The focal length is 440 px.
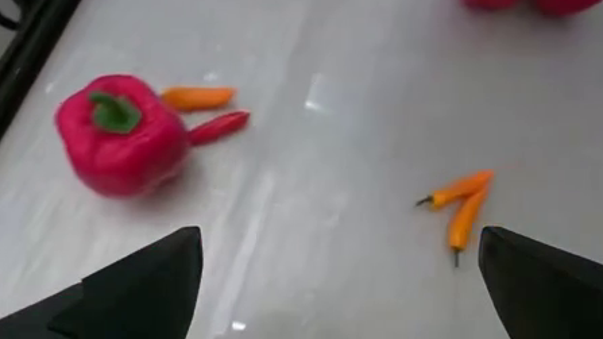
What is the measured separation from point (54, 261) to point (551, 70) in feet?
1.395

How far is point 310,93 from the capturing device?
0.359 m

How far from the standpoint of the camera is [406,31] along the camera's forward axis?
0.385 meters

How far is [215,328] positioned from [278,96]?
0.601 ft

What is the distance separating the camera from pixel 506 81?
14.69 inches

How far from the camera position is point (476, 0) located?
1.247 feet

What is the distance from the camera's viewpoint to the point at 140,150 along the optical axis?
0.260 metres

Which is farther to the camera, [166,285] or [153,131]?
[153,131]

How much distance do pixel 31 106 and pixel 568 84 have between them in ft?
1.458

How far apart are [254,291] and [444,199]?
0.153 m

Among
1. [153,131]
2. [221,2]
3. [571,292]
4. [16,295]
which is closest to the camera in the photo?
[571,292]

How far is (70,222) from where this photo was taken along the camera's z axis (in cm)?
31.4

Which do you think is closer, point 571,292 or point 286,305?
point 571,292

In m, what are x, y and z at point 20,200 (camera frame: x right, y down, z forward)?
(-0.205, 0.023, 0.317)

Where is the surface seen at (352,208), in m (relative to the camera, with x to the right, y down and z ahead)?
(0.038, 0.029, 0.328)

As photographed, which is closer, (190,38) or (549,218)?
(549,218)

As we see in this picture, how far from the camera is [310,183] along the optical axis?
33.3 centimetres

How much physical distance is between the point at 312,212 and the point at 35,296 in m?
0.200

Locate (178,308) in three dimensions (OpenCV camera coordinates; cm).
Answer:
(-2.5, 2.9, 9.0)

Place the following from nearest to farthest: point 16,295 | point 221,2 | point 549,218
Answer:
1. point 16,295
2. point 549,218
3. point 221,2

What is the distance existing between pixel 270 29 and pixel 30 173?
22.2cm

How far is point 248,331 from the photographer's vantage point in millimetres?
295

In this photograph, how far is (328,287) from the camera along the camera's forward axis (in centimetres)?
30.8
